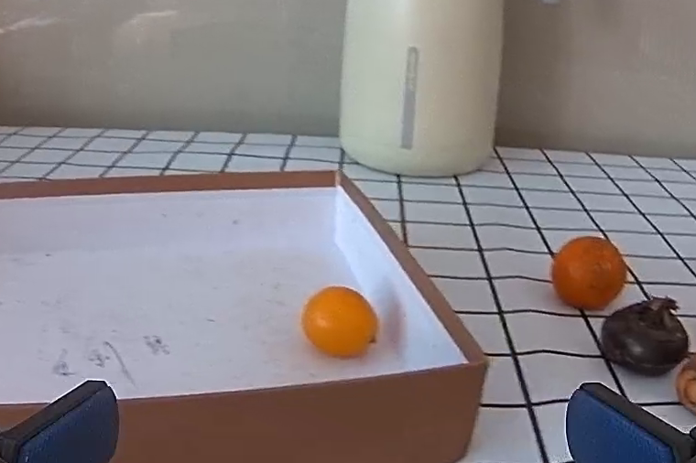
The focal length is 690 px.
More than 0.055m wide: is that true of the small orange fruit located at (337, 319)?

No.

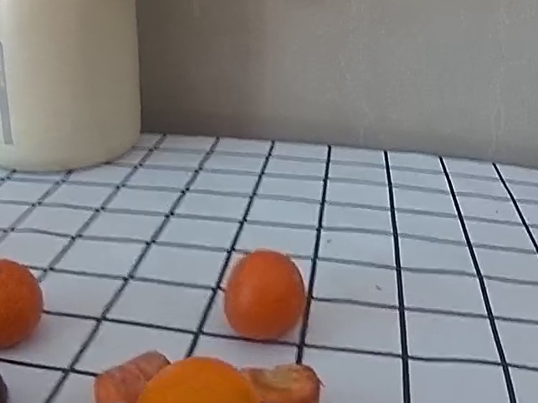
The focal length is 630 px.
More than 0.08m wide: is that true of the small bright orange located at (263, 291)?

No.

